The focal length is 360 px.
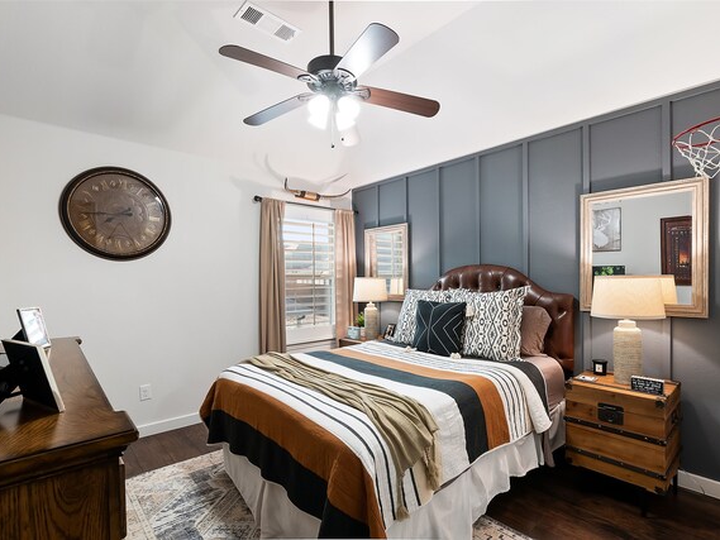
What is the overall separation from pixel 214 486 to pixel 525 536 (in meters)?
2.01

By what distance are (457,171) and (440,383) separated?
2.53 m

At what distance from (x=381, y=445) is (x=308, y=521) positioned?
1.83ft

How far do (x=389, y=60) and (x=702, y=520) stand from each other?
380cm

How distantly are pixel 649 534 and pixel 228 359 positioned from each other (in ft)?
12.1

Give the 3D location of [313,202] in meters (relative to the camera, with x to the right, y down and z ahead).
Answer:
(-0.60, -0.87, 4.75)

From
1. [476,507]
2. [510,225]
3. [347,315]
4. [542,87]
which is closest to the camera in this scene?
[476,507]

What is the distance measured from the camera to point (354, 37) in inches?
106

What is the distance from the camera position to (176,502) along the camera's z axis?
2394 millimetres

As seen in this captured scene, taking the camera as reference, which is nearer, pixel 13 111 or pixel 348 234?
pixel 13 111

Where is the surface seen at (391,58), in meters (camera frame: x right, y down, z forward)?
(0.26, -1.74, 2.99)

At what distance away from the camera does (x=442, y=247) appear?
402cm

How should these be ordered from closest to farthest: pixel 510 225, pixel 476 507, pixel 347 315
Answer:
1. pixel 476 507
2. pixel 510 225
3. pixel 347 315

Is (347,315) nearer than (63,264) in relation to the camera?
No

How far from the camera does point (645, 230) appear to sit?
260 cm

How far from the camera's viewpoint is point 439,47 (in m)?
2.76

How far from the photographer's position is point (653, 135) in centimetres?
258

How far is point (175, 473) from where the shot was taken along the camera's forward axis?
9.01 ft

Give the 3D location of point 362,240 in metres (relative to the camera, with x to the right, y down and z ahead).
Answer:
(0.04, -0.40, 5.00)

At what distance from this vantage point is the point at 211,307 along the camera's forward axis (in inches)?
154

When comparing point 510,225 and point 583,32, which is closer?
point 583,32

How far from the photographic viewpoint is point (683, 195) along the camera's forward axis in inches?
95.5

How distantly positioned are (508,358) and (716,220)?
1.64 metres
